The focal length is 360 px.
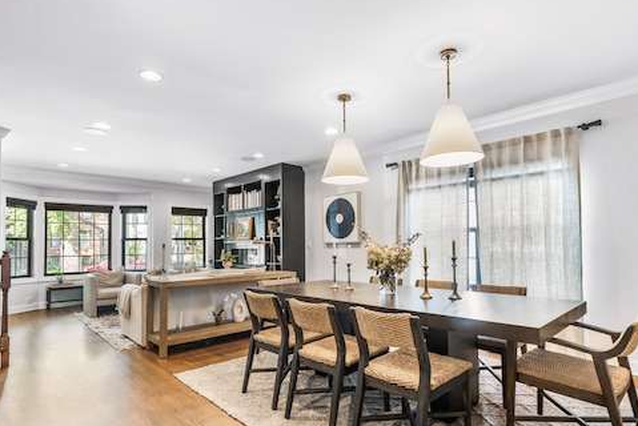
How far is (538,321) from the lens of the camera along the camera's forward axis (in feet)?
5.51

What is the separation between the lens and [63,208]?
7.35 m

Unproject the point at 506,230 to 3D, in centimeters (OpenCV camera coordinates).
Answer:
(191, 19, 360)

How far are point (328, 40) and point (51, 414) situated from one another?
3.13 metres

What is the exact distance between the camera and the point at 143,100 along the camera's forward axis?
3.43 m

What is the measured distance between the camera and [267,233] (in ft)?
19.9

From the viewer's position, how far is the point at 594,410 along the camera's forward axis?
2.35 m

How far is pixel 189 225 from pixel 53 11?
664 centimetres

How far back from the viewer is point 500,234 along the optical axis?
12.0ft

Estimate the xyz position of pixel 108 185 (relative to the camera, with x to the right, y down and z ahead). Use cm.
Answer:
(-405, -51, 728)

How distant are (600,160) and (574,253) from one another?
2.80 ft

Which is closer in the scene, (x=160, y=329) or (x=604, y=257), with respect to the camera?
(x=604, y=257)

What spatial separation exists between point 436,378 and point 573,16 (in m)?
2.21

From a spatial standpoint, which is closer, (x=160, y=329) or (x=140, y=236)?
(x=160, y=329)

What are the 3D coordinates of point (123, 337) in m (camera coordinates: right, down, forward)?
(-2.44, 1.57, 4.60)

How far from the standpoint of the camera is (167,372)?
3.33m

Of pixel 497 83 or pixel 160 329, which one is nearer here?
pixel 497 83

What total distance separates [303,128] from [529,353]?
10.2 ft

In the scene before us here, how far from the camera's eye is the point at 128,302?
4.48m

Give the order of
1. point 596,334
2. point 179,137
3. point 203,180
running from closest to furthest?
point 596,334 → point 179,137 → point 203,180

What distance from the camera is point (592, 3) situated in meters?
2.01

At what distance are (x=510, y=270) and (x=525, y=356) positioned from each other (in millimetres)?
1642

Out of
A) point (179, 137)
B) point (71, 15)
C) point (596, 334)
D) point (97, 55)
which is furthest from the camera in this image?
point (179, 137)
